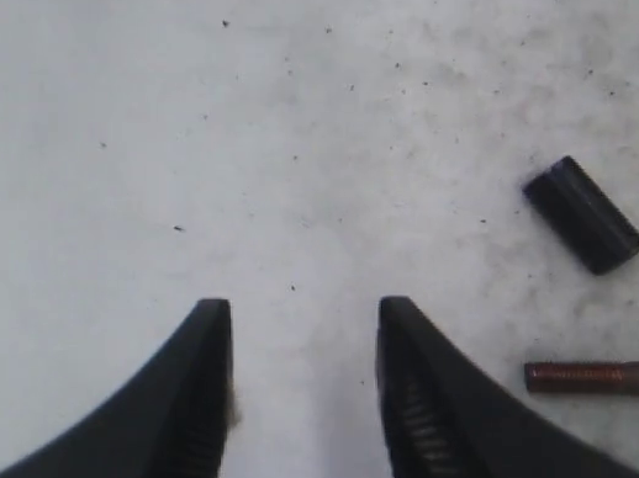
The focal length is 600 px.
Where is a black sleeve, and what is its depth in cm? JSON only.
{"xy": [585, 214], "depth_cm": 17.6}
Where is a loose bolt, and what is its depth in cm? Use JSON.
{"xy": [612, 376], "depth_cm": 17.7}
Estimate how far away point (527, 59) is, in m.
0.20
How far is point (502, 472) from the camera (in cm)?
6.3
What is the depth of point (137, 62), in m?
0.22
